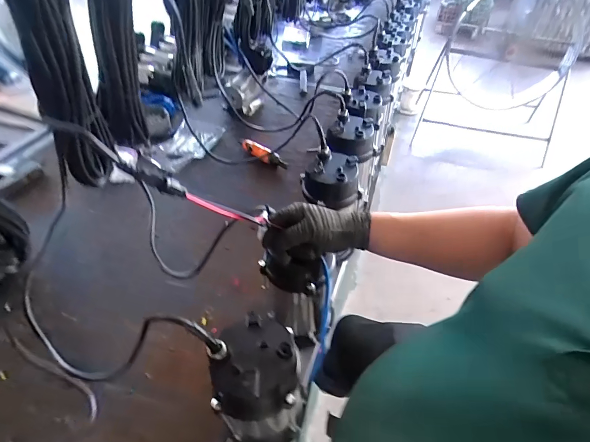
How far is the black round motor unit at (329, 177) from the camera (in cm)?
75.3
